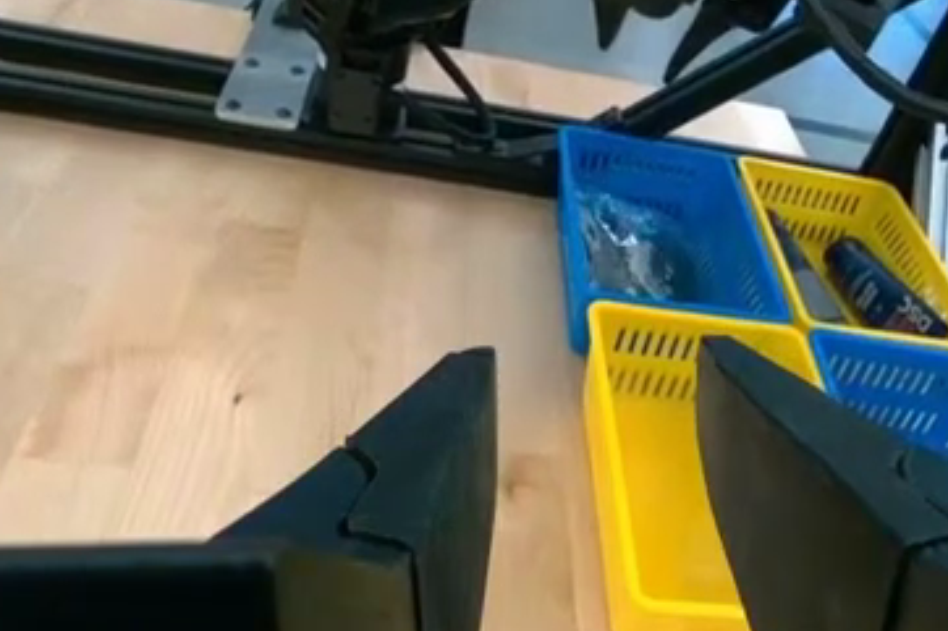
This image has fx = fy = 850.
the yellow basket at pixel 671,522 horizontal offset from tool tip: 6.1 centimetres right.
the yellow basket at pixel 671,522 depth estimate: 38.4 centimetres.
